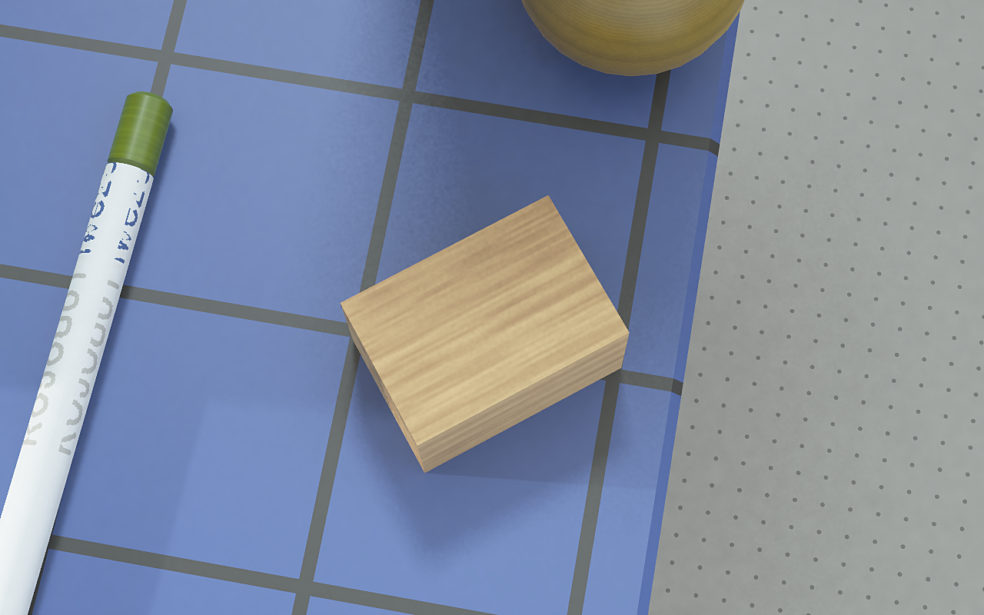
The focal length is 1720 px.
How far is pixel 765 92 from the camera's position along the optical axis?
1.300 metres

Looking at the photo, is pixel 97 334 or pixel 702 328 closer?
pixel 97 334

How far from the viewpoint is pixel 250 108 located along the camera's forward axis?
32.2 cm

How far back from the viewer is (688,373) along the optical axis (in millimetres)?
1239

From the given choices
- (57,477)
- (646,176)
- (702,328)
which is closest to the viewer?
(57,477)

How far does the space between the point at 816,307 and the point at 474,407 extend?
3.278 ft

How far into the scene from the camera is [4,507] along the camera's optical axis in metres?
0.294

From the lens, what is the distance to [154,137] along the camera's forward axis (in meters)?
0.313

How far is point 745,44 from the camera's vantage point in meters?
1.311

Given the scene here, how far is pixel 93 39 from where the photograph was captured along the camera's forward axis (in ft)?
1.070

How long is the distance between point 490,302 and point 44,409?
8.0cm

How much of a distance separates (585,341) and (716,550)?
0.944 metres

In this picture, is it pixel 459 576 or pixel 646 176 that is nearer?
pixel 459 576

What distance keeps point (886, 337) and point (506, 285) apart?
99.8 cm

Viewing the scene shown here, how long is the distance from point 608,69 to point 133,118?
86 millimetres

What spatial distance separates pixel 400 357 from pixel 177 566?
0.182ft

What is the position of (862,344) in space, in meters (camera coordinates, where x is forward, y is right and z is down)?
(1.243, 0.268, 0.026)

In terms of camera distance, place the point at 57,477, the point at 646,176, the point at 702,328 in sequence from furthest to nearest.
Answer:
the point at 702,328 > the point at 646,176 > the point at 57,477

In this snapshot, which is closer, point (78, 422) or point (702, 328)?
point (78, 422)

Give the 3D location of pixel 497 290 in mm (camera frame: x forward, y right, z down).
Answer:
(287, 1, -3)

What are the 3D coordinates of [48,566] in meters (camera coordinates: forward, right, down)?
(0.298, -0.077, 0.045)

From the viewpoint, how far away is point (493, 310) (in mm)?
286

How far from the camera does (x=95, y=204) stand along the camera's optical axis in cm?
30.9
